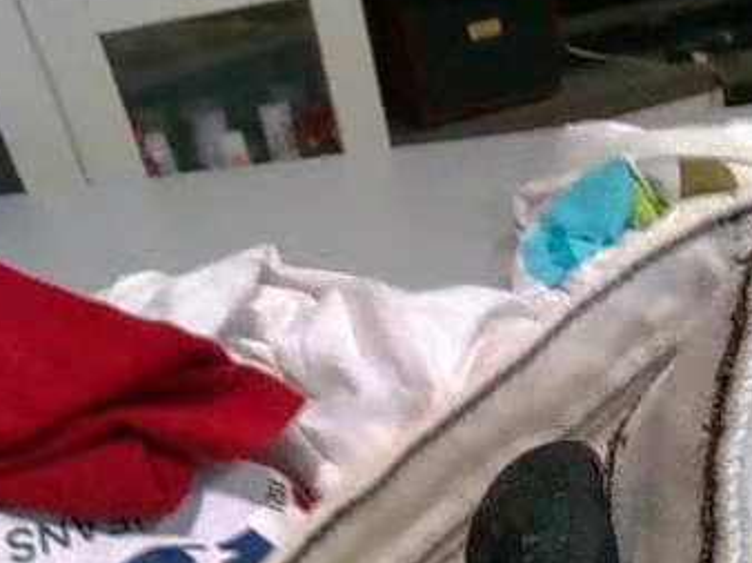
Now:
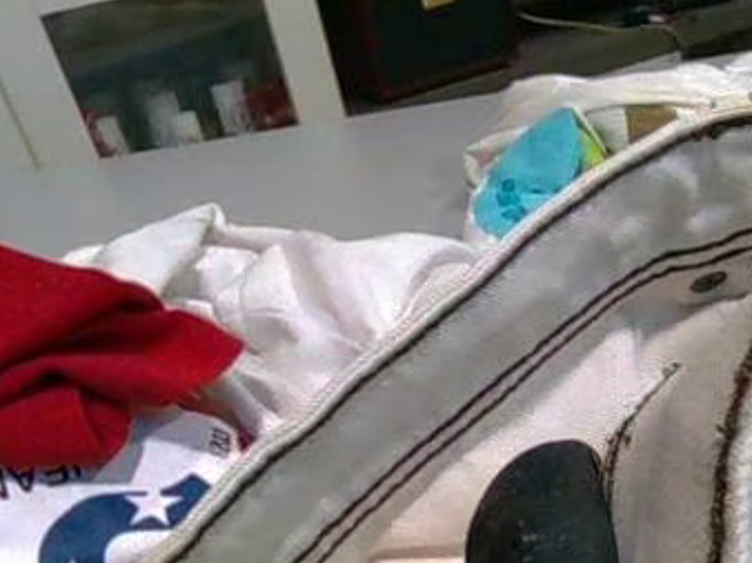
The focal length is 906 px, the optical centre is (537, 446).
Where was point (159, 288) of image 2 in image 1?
[218, 330]
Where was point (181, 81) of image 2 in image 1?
[230, 100]
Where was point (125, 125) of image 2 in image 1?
[173, 141]
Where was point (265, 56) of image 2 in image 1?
[313, 80]
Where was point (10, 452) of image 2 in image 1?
[74, 502]
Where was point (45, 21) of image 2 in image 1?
[103, 38]
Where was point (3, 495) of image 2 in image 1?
[65, 543]
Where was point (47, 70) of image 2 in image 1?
[102, 86]
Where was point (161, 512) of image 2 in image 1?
out of view
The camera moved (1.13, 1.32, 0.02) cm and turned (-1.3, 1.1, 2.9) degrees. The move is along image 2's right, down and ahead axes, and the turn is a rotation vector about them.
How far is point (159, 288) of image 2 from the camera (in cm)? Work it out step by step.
Match in image 1: (218, 330)
Lens distortion: small
Corrected for the turn = (218, 330) rotated by (1.3, -1.1, -2.9) degrees = (191, 325)
Disparity in y = 325 - 288 = 37 px
Pixels from centre = 325 - 446 = -121 px
Depth = (focal length * move down - pixels from centre * move ahead) / disparity = (906 * 1.32 - (-121) * 0.02) / 37 = (1195.92 - (-2.42)) / 37 = 1198.34 / 37 = 32.4 cm
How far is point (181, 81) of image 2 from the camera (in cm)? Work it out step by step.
Match in image 1: (230, 100)
Lens distortion: too large to triangulate
Estimated depth ≈ 104.5 cm
